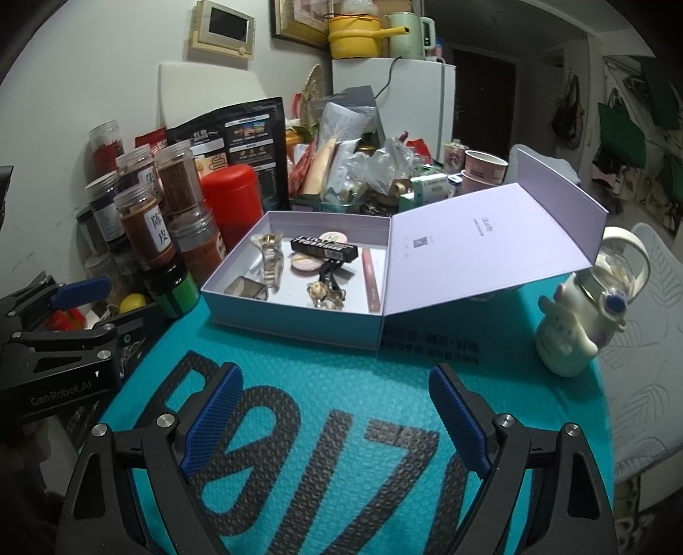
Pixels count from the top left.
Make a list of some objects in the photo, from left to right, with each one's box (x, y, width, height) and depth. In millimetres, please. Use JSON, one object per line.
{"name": "clear spice jar", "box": [109, 233, 38, 62], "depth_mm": 301}
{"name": "clear spice jar", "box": [114, 184, 62, 87], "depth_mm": 265}
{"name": "clear spice jar", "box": [116, 144, 48, 67], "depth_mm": 263}
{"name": "clear spice jar", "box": [155, 140, 49, 78], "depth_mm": 289}
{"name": "black food pouch", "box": [167, 97, 123, 114], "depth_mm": 426}
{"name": "clear spice jar", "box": [169, 206, 57, 81], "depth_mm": 338}
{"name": "red plastic canister", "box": [201, 164, 62, 88], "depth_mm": 374}
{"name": "lavender cardboard box", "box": [202, 153, 405, 196], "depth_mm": 228}
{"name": "clear glass bottle", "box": [250, 232, 34, 59], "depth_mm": 378}
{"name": "paper cup", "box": [460, 171, 37, 24], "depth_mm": 419}
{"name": "paper cup", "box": [465, 150, 43, 35], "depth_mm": 377}

